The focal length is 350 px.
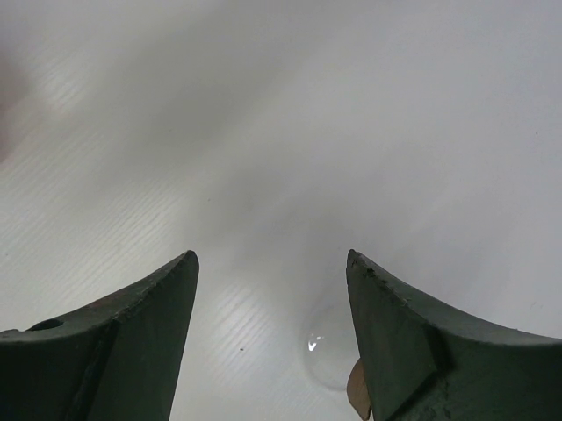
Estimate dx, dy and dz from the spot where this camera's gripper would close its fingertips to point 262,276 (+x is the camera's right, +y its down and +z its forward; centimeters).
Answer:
(-1.1, 3.1, 12.7)

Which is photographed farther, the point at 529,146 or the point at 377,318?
the point at 529,146

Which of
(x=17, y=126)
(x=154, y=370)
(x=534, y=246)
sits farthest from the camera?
(x=534, y=246)

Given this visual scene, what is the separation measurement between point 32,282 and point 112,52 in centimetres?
17.6

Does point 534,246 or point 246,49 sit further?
point 534,246

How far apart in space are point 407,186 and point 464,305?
12.5 centimetres

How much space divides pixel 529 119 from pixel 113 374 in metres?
0.397

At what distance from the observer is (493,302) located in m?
0.324

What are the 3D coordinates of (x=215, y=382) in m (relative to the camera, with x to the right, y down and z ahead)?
(-0.052, 0.134, 0.270)

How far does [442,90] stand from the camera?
30.8 cm

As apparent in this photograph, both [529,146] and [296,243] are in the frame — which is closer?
[296,243]

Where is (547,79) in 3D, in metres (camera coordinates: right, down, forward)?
(0.261, -0.131, 0.333)

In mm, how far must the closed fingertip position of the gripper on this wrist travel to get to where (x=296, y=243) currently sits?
134

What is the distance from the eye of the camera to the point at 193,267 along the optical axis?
0.139 m

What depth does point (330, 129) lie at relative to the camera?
28.6 centimetres

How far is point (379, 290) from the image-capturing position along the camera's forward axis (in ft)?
0.336

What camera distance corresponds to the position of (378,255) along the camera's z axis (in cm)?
29.7

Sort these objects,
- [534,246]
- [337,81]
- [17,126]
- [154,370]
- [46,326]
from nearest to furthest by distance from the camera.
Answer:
1. [46,326]
2. [154,370]
3. [17,126]
4. [337,81]
5. [534,246]

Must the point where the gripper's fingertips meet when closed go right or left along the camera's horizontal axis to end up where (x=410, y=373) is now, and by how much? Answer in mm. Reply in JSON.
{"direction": "right", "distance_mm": 34}

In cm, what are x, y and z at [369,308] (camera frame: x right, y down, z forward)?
(2.9, 3.1, 11.3)

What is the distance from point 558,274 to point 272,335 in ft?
0.962

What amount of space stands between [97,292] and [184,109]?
151 mm

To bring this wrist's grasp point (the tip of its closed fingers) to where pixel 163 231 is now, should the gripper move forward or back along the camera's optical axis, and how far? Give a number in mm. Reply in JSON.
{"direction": "forward", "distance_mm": 110}

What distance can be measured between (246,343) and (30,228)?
0.179m

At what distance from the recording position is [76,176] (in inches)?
9.66

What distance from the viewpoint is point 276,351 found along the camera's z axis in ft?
0.918

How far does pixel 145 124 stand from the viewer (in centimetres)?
25.4
